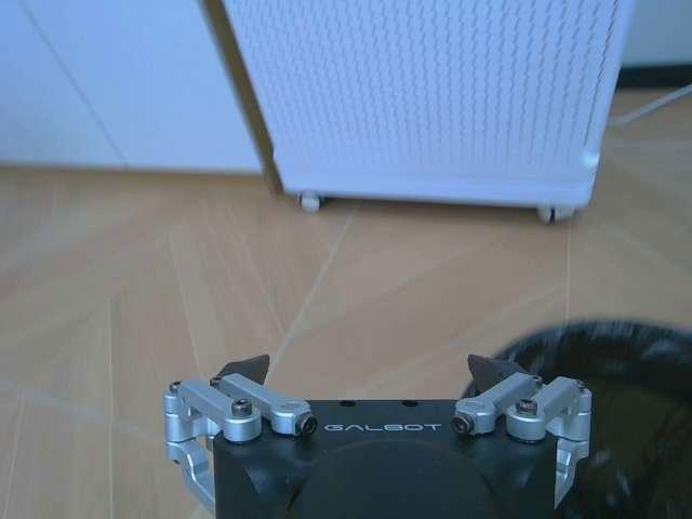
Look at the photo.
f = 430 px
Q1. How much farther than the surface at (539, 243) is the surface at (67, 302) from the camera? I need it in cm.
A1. Approx. 14.5 centimetres.

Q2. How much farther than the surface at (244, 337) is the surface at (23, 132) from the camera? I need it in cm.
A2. Approx. 37.7 centimetres.

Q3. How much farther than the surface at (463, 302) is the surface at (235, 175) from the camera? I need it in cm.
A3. Approx. 40.3 centimetres.

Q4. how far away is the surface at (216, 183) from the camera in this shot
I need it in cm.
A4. Approx. 106.4 centimetres.

